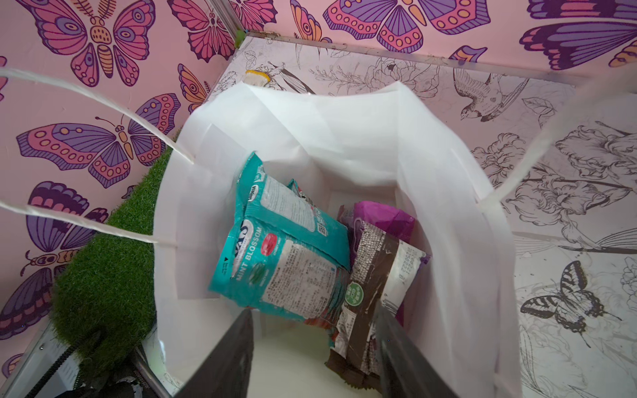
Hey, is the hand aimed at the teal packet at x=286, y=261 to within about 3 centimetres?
No.
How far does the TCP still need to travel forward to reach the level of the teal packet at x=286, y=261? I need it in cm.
Looking down the gripper's axis, the fingertips are behind the teal packet at x=286, y=261 by 8.1 centimetres.
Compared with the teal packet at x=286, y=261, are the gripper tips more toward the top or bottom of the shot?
The gripper tips are nearer the bottom of the shot than the teal packet at x=286, y=261.
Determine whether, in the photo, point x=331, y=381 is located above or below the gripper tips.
In the photo, point x=331, y=381 is below the gripper tips.
